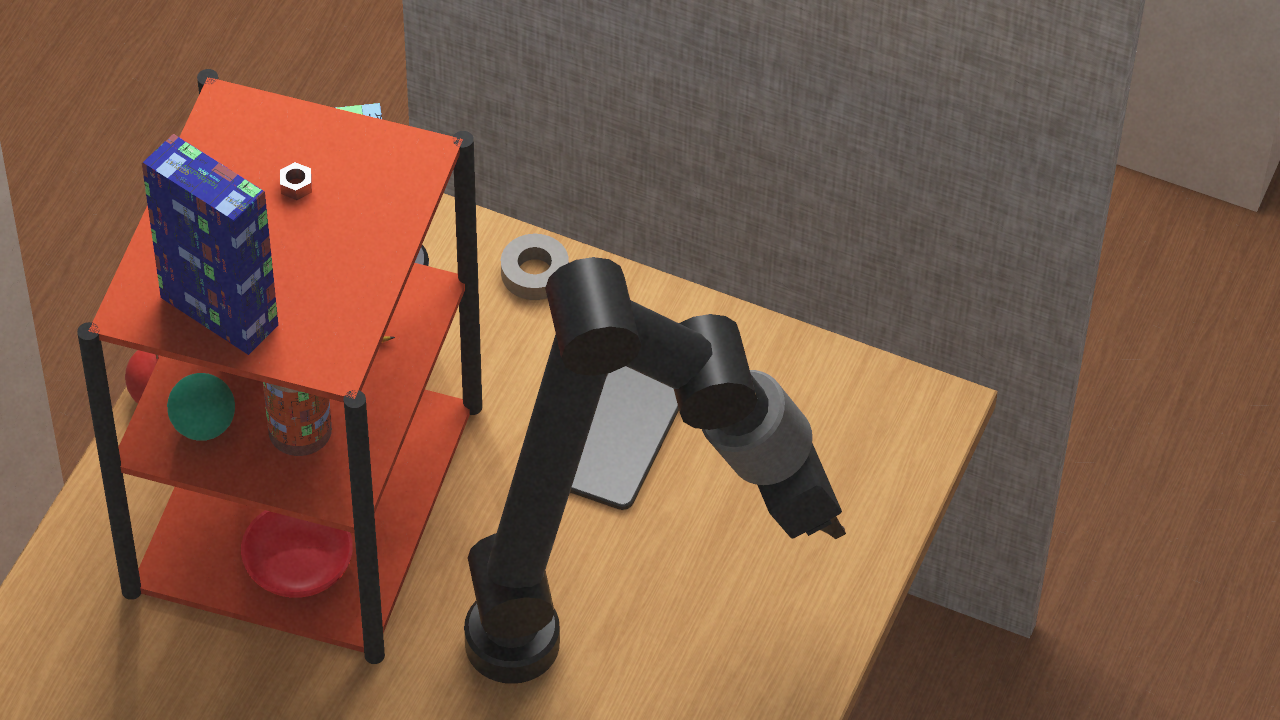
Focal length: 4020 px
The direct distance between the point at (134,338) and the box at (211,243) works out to 15 centimeters.
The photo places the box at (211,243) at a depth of 314 centimeters.
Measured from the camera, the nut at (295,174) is 334 centimeters away.
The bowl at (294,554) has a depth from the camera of 358 centimeters.
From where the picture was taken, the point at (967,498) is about 437 centimeters away.
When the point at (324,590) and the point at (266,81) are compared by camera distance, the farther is the point at (266,81).
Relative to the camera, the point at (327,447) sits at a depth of 342 centimeters.
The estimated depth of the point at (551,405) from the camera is 323 centimeters.
